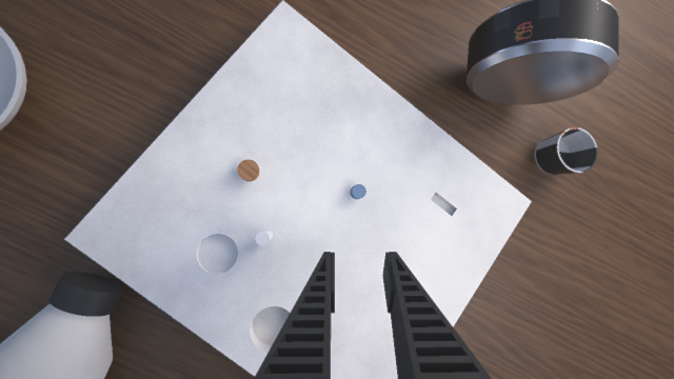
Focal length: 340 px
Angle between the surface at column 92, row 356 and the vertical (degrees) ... 24 degrees
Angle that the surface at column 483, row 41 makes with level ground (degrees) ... 81 degrees
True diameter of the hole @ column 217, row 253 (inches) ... 0.9 inches
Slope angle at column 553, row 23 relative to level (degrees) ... 27 degrees
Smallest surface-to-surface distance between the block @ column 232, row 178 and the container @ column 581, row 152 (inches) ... 1.5 inches
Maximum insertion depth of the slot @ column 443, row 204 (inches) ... 0.2 inches
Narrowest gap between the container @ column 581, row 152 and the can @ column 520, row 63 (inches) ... 0.8 inches
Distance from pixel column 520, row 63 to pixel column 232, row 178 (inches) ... 7.3 inches
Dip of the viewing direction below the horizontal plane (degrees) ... 79 degrees
